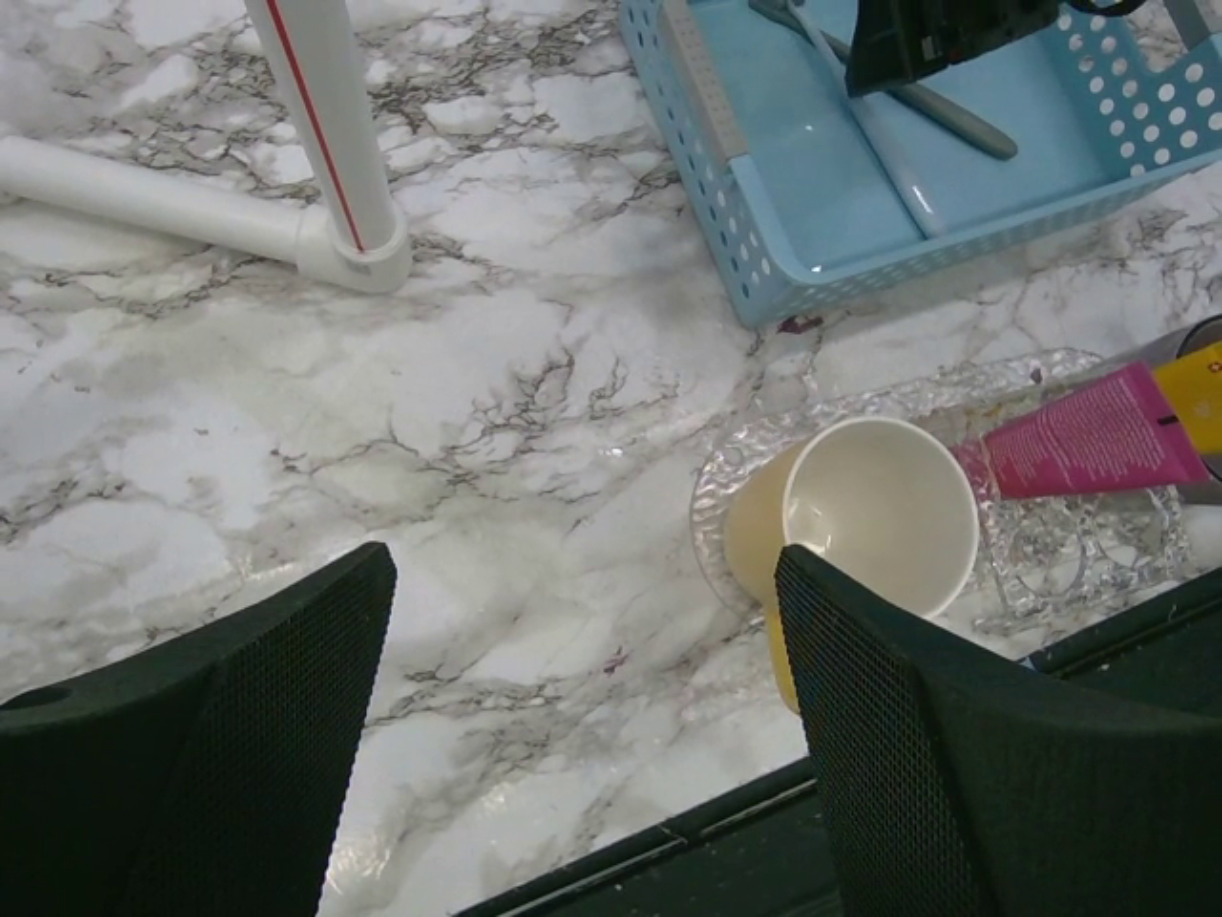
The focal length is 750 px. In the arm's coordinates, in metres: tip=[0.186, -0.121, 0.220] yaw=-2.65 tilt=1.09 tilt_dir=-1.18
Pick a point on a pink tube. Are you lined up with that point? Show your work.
Pink tube: pixel (1114, 434)
Where the gripper would land if lowered vertically: (519, 601)
Offset right in the picture ≈ 0.204 m
Offset up in the picture ≈ 0.055 m
Picture right, in the arm's axes = (cos(yaw), sin(yaw)) = (cos(-2.65), sin(-2.65)) = (-0.882, -0.472)
Picture up, in the arm's axes = (-sin(yaw), cos(yaw)) = (0.472, -0.882)
Move = offset right * picture right + offset up * picture up = 0.204 * (-0.882, -0.472) + 0.055 * (0.472, -0.882) = (-0.154, -0.145) m
New position = tip + move = (0.186, -0.121) + (-0.154, -0.145) = (0.032, -0.266) m
Length of the move = sqrt((-0.154)^2 + (-0.145)^2) = 0.212 m
Lined up (within 0.02 m)? 0.212 >= 0.02, so no
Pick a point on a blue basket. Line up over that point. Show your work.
Blue basket: pixel (808, 228)
Where the gripper would land if lowered vertically: (519, 601)
Offset right in the picture ≈ 0.154 m
Offset up in the picture ≈ 0.205 m
Picture right, in the arm's axes = (cos(yaw), sin(yaw)) = (cos(-2.65), sin(-2.65)) = (-0.882, -0.472)
Picture up, in the arm's axes = (-sin(yaw), cos(yaw)) = (0.472, -0.882)
Move = offset right * picture right + offset up * picture up = 0.154 * (-0.882, -0.472) + 0.205 * (0.472, -0.882) = (-0.039, -0.253) m
New position = tip + move = (0.186, -0.121) + (-0.039, -0.253) = (0.147, -0.374) m
Length of the move = sqrt((-0.039)^2 + (-0.253)^2) = 0.256 m
Already lined up (within 0.02 m)? 0.256 >= 0.02, so no
